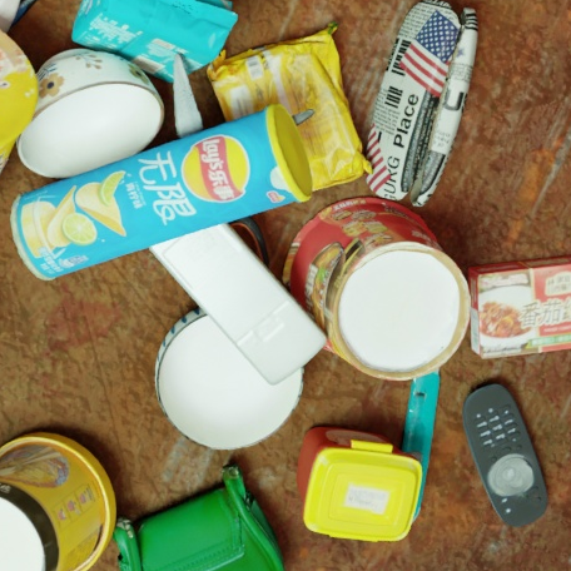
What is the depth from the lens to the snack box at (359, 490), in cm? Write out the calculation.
Edges: (296, 483), (422, 483)
Physical size across the line of sight ≈ 10.4 cm
Size in the image = 422 - 296 = 126 px
Focal length ≈ 1150 px
Depth = focal length × physical size / size in the image = 1150 × 10.4 / 126 = 94.9 cm
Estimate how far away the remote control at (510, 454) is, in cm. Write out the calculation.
Edges: (479, 385), (528, 523)
Physical size across the line of sight ≈ 12.7 cm
Size in the image = √((528 - 479)² + (523 - 385)²) = 146 px
Depth = focal length × physical size / size in the image = 1150 × 12.7 / 146 = 100.0 cm
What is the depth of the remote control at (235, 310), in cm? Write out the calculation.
Edges: (185, 234), (302, 368)
Physical size across the line of sight ≈ 13.4 cm
Size in the image = √((302 - 185)² + (368 - 234)²) = 178 px
Depth = focal length × physical size / size in the image = 1150 × 13.4 / 178 = 86.6 cm
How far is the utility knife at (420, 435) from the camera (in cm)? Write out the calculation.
Edges: (435, 371), (416, 518)
Physical size across the line of sight ≈ 12.7 cm
Size in the image = √((435 - 416)² + (518 - 371)²) = 148 px
Depth = focal length × physical size / size in the image = 1150 × 12.7 / 148 = 98.7 cm
